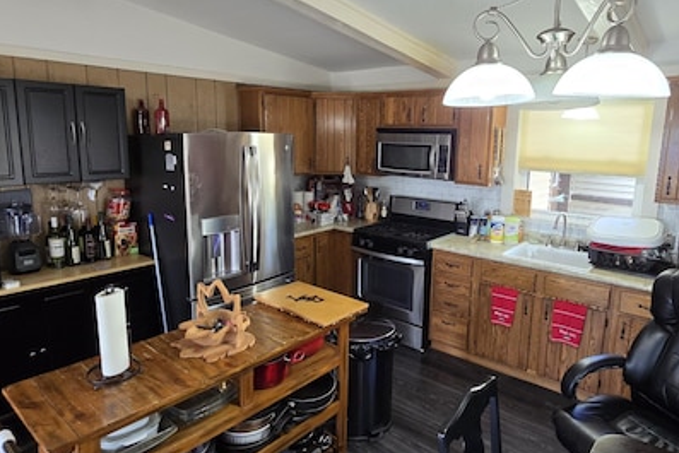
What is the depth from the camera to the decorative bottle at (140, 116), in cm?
353.9
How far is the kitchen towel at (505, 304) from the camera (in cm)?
342.0
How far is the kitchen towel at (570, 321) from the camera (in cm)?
312.9
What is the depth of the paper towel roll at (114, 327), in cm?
162.0
